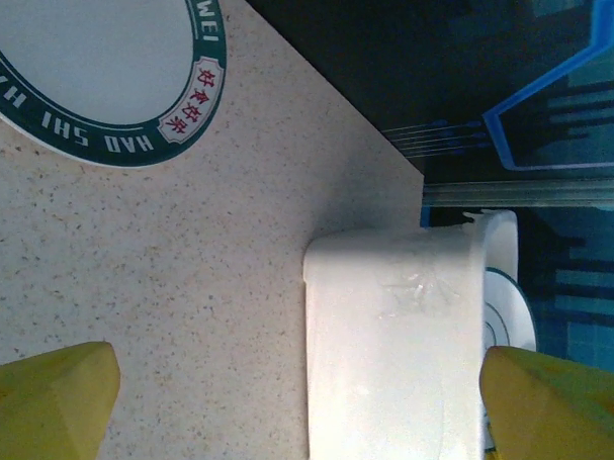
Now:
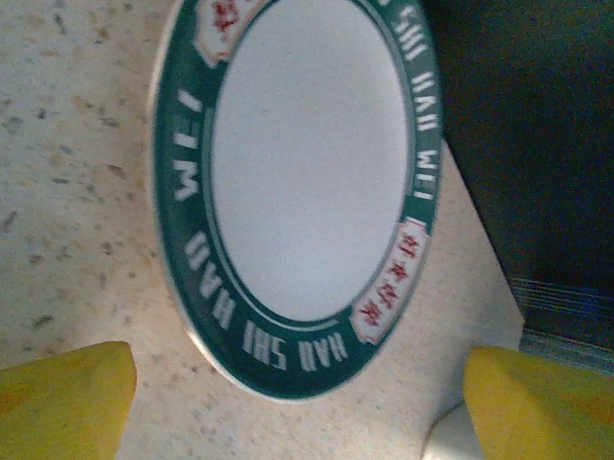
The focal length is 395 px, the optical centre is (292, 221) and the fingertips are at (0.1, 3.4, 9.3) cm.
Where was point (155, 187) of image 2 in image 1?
out of view
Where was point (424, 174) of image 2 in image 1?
[207, 21]
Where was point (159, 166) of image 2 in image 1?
out of view
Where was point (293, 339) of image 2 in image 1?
[97, 132]
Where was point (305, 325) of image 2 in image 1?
[110, 126]
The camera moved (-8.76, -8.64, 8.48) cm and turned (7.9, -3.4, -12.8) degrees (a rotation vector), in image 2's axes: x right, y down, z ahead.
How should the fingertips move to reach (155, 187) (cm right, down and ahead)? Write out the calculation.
Same point in image 1: out of view, so can't triangulate
Estimated depth ≈ 8.9 cm
Right of the camera = (x − centre x) × depth / focal length = (155 − 292) × 8.9 / 395 = -3.1 cm
Down from the camera = (y − centre y) × depth / focal length = (187 − 221) × 8.9 / 395 = -0.8 cm
Offset = (right, down, depth) − fingertips = (-3.1, -0.8, 8.9) − (0.1, 3.4, 9.3) = (-3.2, -4.2, -0.4) cm
Between the fingers? no
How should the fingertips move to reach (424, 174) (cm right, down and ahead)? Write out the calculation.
Same point in image 1: (207, 21)
Lens distortion: small
Without the rotation = (207, 21) rotated by (-7.9, 3.4, 12.8) degrees = (273, 76)
Parallax in x = 273 − 424 = -151 px
Pixels from centre = 273 − 292 = -19 px
Depth = (focal length × move right − pixels from centre × move ahead) / parallax = (395 × (-8.76) − (-19) × 8.48) / (-151) = (-3460.2 − (-161.12)) / (-151) = -3299.08 / (-151) = 21.8 cm
Right of the camera = (x − centre x) × depth / focal length = (424 − 292) × 21.8 / 395 = 7.3 cm
Down from the camera = (y − centre y) × depth / focal length = (174 − 221) × 21.8 / 395 = -2.6 cm
Offset = (right, down, depth) − fingertips = (7.3, -2.6, 21.8) − (0.1, 3.4, 9.3) = (7.2, -6.0, 12.5) cm
Between the fingers? no
